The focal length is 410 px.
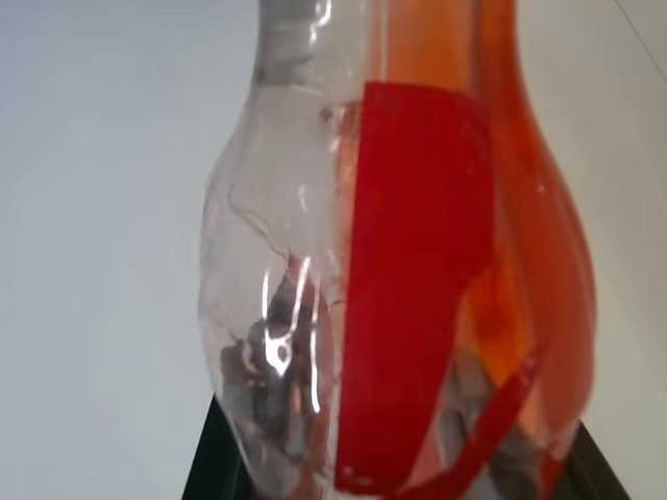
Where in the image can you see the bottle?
(312, 311)

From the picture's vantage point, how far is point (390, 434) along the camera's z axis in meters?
0.075

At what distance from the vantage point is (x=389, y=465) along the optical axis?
0.218ft
